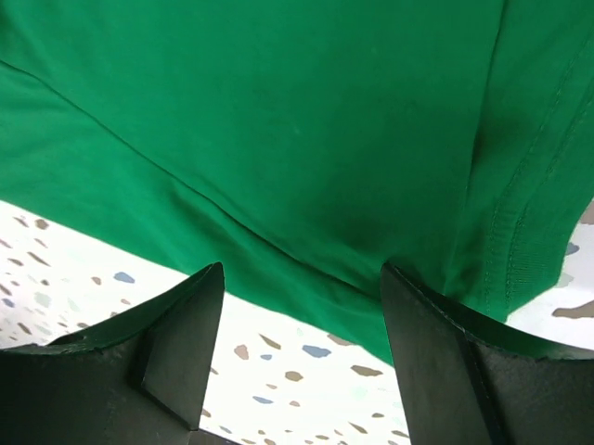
For this image, is the spot at pixel (89, 350) less than 0.033 m away from the camera?
Options: Yes | No
No
Is it the case that the spot at pixel (322, 193) is closer to the camera than the spot at pixel (547, 115)?
Options: No | Yes
No
Which sits further from the lens, the spot at pixel (208, 276) or the spot at pixel (404, 24)?
Options: the spot at pixel (208, 276) | the spot at pixel (404, 24)
the spot at pixel (208, 276)
Under 0.3 m from the camera, the spot at pixel (316, 231)?
Options: No | Yes
Yes
the depth at the spot at pixel (141, 63)?
Options: 0.134 m | 0.278 m
0.134 m
